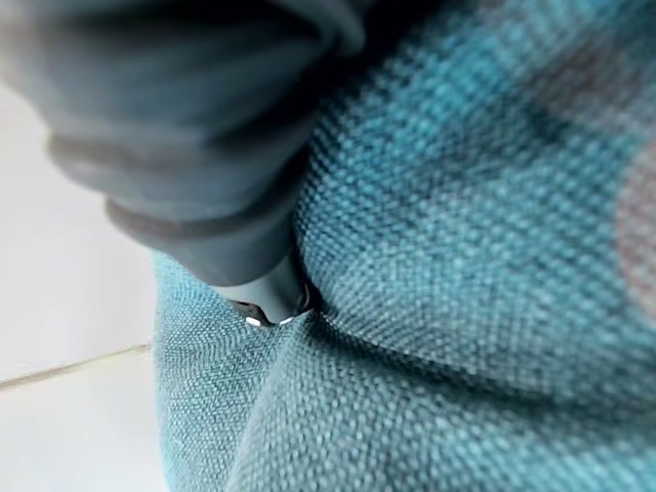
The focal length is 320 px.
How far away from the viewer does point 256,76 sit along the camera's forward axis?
4.9cm

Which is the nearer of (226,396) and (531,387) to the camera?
(531,387)

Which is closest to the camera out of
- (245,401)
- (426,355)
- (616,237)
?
(616,237)

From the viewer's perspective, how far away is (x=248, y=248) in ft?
0.24

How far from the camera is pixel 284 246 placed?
8.0 cm

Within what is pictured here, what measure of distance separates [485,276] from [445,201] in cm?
1.6

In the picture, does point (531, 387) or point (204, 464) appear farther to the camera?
point (204, 464)

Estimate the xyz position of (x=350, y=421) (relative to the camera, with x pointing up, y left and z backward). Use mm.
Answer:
(-35, -8, -71)

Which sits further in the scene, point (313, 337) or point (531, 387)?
point (313, 337)

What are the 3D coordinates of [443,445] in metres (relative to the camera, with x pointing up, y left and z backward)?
(-0.034, -0.024, -0.061)

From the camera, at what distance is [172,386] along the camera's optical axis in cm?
11.5

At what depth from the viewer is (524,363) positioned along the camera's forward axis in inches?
2.33

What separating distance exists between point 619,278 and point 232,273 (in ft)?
0.24

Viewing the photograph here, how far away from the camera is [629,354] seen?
47 millimetres

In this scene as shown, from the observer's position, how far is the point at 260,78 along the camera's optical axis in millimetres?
50

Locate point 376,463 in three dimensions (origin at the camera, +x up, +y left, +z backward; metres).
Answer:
(-0.041, -0.013, -0.066)

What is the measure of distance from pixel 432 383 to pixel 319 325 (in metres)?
0.03

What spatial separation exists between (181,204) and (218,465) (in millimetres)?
83

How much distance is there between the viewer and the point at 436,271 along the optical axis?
0.06m

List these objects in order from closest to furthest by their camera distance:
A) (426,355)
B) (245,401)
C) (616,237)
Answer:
(616,237) → (426,355) → (245,401)

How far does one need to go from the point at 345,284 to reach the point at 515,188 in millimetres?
38

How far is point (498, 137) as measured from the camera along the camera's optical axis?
0.05 metres
